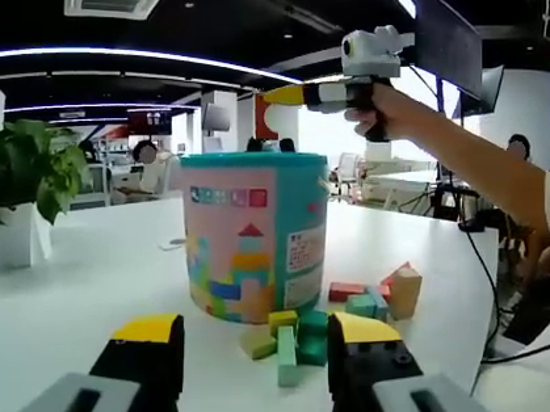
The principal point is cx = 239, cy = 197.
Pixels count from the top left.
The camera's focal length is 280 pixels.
Q: x, y, z in cm of the potted plant relative to the camera (x right, y down, z forward)?
A: [-39.2, -5.1, 34.4]
